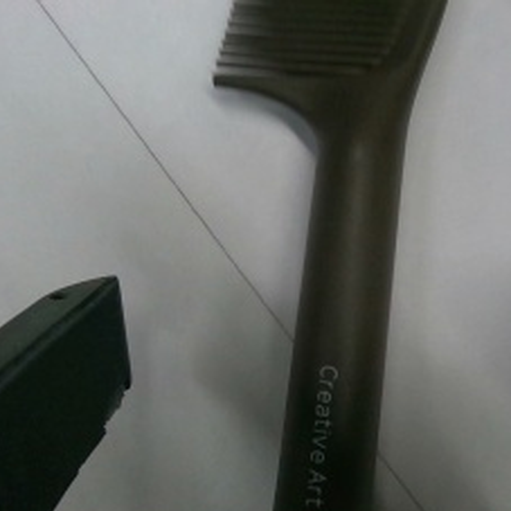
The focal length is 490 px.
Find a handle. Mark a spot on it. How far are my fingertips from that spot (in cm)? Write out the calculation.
Where the fingertips would meet: pixel (362, 298), depth ≈ 11.2 cm
Handle: pixel (332, 415), depth ≈ 9.1 cm
Ahead = object depth - fingertip depth = 9.1 - 11.2 = -2.1 cm
Right of the fingertips ≈ -0.7 cm
Down from the fingertips ≈ 2.1 cm
Distance = √(ahead² + right² + down²) = √((-2.1)² + (-0.7)² + 2.1²) = 3.1 cm
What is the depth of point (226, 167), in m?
0.12
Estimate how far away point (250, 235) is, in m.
0.12
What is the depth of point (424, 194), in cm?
11.5
